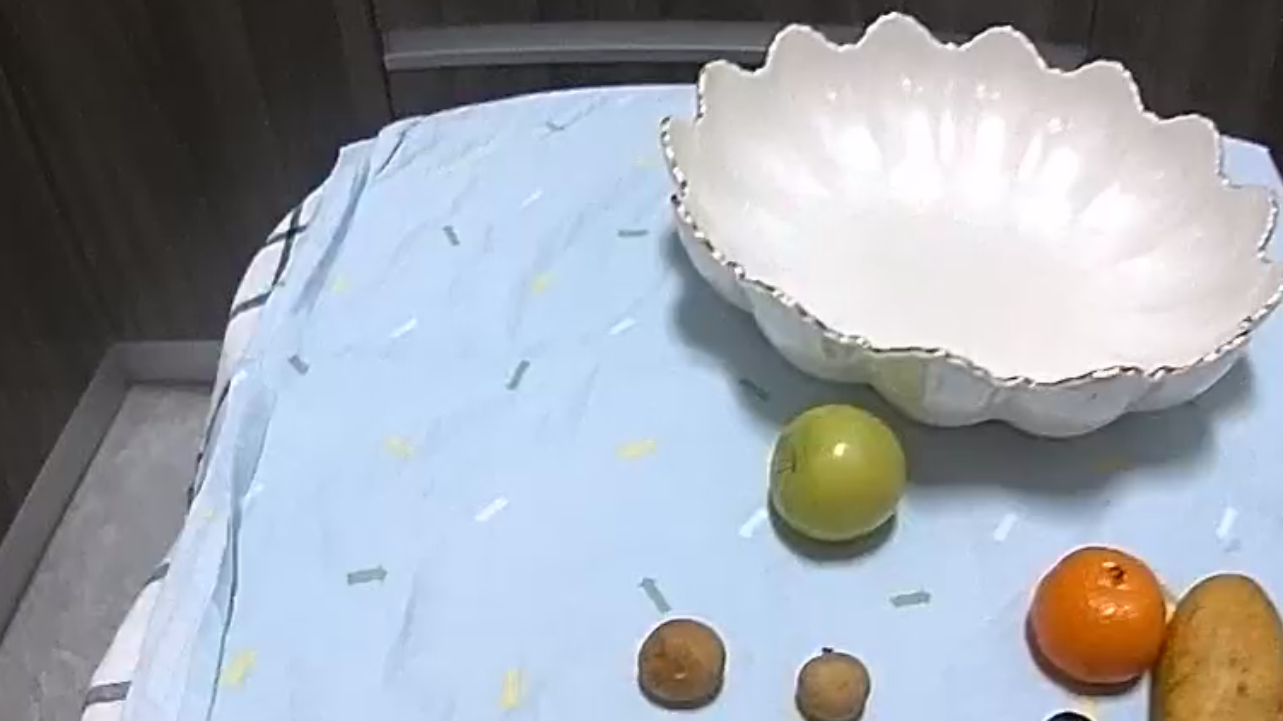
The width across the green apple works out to 5 cm.
